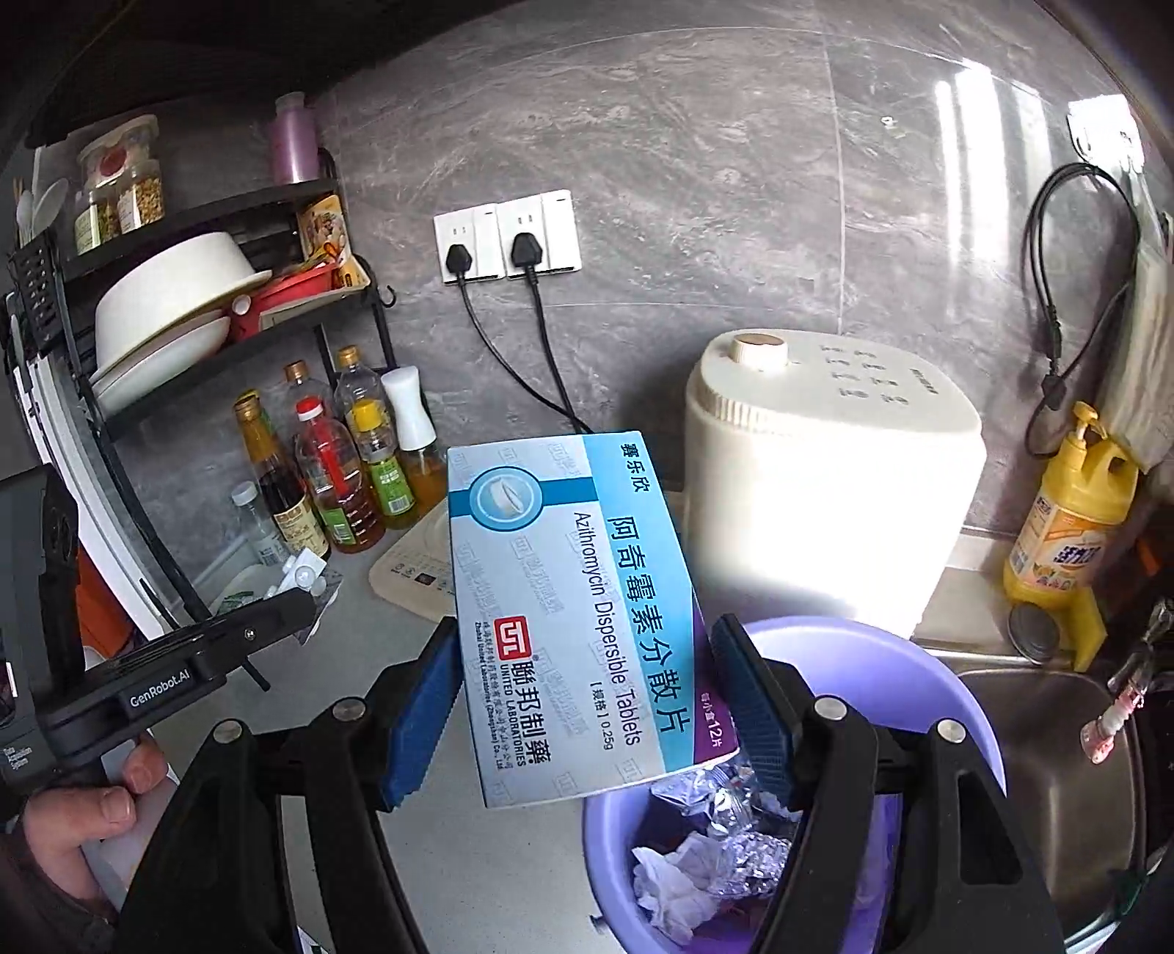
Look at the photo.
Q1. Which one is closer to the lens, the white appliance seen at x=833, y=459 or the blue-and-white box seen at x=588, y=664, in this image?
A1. The closer one is the blue-and-white box.

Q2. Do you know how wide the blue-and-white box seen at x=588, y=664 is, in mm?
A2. Probably around 61 millimeters.

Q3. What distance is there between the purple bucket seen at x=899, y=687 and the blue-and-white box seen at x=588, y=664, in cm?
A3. Just about 19.3 centimeters.

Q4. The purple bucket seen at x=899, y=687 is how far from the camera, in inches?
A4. Approximately 7.2 inches.

